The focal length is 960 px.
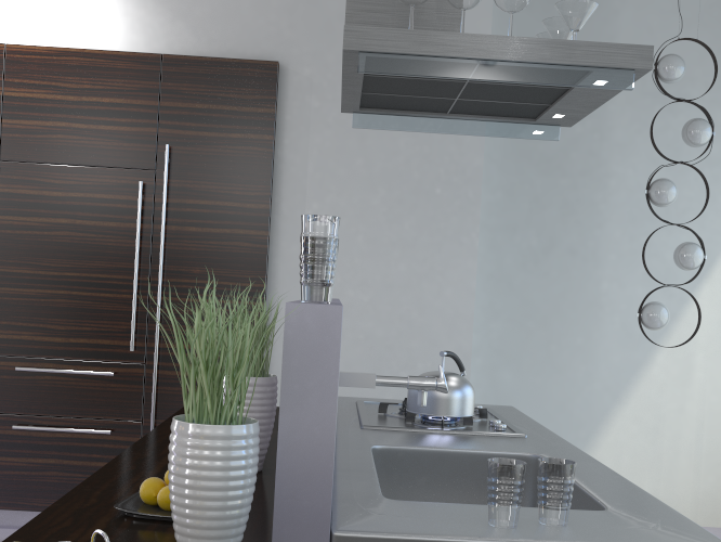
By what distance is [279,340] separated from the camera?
504 centimetres

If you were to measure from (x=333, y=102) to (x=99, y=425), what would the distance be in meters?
2.08

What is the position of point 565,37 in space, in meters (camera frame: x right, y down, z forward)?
(0.68, -0.78, 3.24)

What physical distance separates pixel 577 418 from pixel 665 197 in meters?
1.52

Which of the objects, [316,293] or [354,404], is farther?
[354,404]

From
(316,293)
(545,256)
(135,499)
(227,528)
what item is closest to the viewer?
(227,528)

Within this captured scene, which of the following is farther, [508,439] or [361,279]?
[361,279]

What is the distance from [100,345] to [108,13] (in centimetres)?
172

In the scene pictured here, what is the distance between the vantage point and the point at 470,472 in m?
2.66

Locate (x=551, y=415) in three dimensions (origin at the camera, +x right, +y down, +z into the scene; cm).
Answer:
(119, 90, 593)

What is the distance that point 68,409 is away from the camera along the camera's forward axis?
16.2ft

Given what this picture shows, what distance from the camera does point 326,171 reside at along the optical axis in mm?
5068

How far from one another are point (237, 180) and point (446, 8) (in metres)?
2.12

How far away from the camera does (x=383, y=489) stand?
8.70ft

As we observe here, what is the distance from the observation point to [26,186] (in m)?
4.97

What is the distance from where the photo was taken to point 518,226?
5958mm

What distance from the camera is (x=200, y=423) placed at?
1.55 meters

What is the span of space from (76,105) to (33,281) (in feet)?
3.05

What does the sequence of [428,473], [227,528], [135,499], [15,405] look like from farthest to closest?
[15,405] > [428,473] > [135,499] > [227,528]

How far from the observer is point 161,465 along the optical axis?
2.44 meters

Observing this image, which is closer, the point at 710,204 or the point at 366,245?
the point at 366,245

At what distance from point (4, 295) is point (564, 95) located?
311 centimetres

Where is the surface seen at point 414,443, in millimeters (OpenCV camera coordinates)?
(152, 490, 2702)
